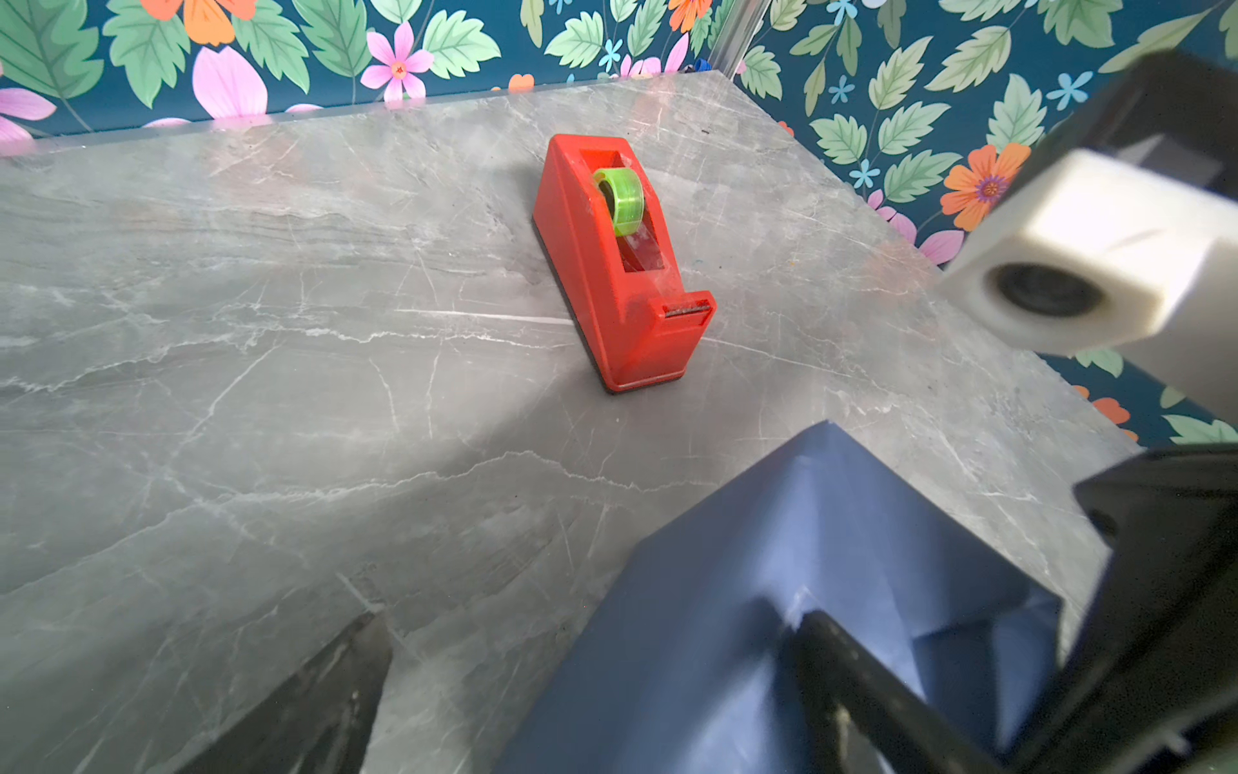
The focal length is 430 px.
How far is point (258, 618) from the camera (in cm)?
17.2
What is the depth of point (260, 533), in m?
0.186
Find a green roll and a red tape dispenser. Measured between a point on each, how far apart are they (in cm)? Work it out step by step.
Green roll: at (616, 181), depth ≈ 25.9 cm
Red tape dispenser: at (599, 218), depth ≈ 25.7 cm
Gap in the image plane ≈ 2.4 cm
Depth gap = 25.9 - 25.7 = 0.2 cm
Total distance = √(gap in the image plane² + depth gap²) = √(2.4² + 0.2²) = 2.4 cm
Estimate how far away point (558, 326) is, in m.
0.291
